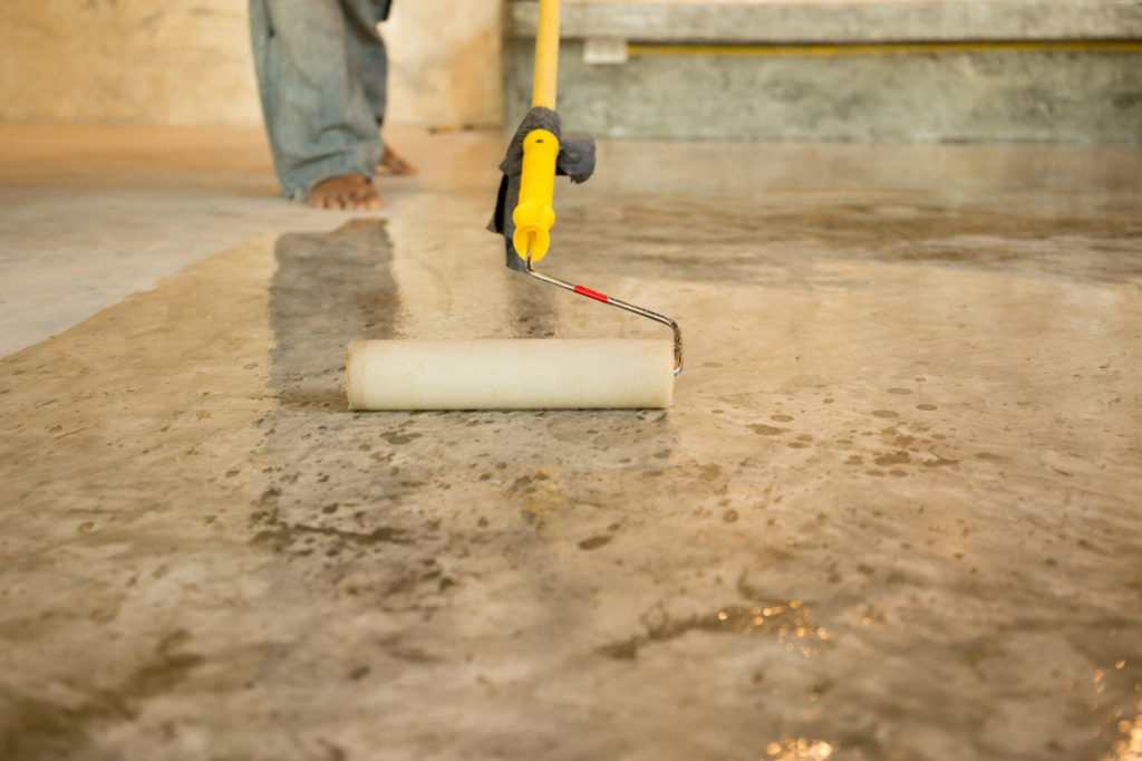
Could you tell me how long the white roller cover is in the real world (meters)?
0.24 m.
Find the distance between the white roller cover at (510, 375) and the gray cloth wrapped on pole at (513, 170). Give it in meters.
0.25 m.
